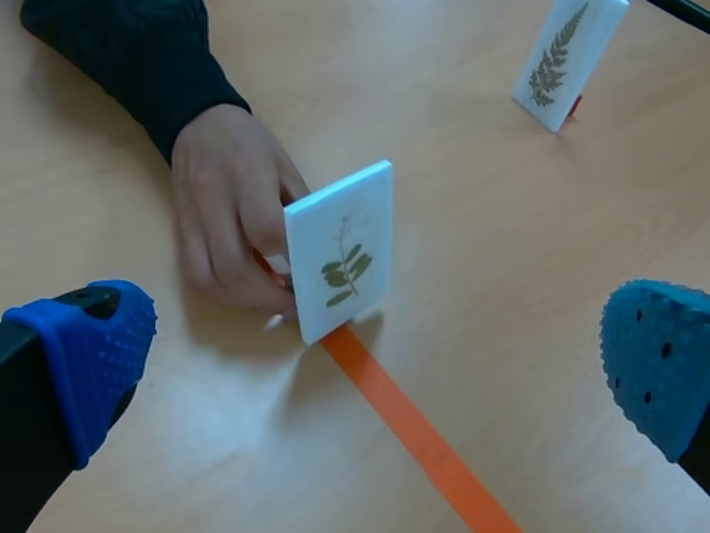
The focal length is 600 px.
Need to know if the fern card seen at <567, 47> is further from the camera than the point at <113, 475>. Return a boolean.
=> true
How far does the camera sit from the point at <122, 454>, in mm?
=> roughly 275mm
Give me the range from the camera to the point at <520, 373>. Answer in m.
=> roughly 0.337m
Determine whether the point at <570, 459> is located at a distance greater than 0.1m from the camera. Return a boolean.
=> true
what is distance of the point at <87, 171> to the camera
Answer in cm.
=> roughly 38.2cm
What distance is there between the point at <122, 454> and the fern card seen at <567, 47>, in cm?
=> roughly 40.1cm
